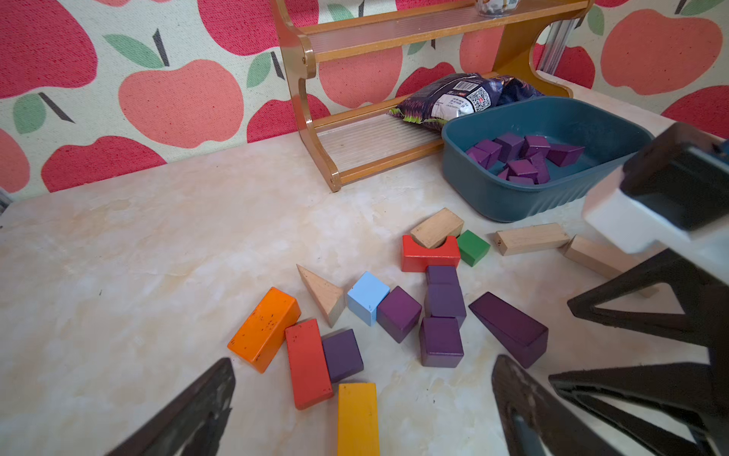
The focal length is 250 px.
As far as I can tell, the spot at 257,380 is 22.1 centimetres from the camera.
From where the picture was taken, the spot at 327,82 is about 52.3 centimetres away.
The distance from the camera to the spot at 393,335 comes out to 23.3 centimetres.
Taking the spot at 480,104 as the reference, the spot at 240,150 is farther away by 7.8 centimetres.
The spot at 437,434 appears at a camera distance of 19.1 centimetres.
The distance from the camera to the spot at 102,44 comes out to 37.0 centimetres.
